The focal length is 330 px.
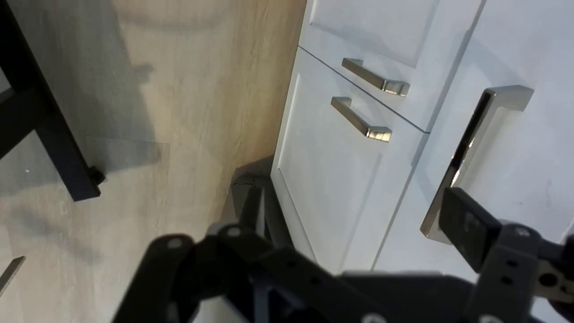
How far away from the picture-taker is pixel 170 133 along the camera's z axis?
97.1 cm

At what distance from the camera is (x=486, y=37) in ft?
0.935

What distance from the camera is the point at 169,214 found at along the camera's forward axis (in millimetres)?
1105

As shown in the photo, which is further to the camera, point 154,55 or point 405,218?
point 154,55

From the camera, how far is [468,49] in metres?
0.303

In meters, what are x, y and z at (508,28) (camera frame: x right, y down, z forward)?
(0.177, -0.109, 0.266)

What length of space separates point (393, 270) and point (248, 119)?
2.356 feet

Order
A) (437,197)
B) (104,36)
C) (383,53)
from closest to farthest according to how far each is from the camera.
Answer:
(437,197) < (383,53) < (104,36)

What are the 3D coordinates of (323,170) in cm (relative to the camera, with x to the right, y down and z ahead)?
(6.5, 1.6, 62.2)

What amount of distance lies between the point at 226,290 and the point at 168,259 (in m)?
0.027

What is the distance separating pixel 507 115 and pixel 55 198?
1.145 m

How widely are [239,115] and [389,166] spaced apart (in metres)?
0.665

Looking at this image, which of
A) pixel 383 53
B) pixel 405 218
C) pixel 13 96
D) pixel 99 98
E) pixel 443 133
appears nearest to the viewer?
pixel 443 133

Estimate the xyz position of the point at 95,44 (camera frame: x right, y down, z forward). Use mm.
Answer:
(-484, -294, 821)

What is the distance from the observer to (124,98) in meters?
0.896

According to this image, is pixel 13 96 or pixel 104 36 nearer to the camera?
pixel 13 96

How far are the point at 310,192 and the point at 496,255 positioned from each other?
591 mm

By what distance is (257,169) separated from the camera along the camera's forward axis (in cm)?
110.6

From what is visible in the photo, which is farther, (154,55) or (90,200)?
(90,200)

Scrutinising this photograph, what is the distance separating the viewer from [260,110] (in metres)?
1.006

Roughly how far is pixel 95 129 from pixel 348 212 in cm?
77.0

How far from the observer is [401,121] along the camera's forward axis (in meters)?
0.392

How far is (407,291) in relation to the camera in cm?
8.9
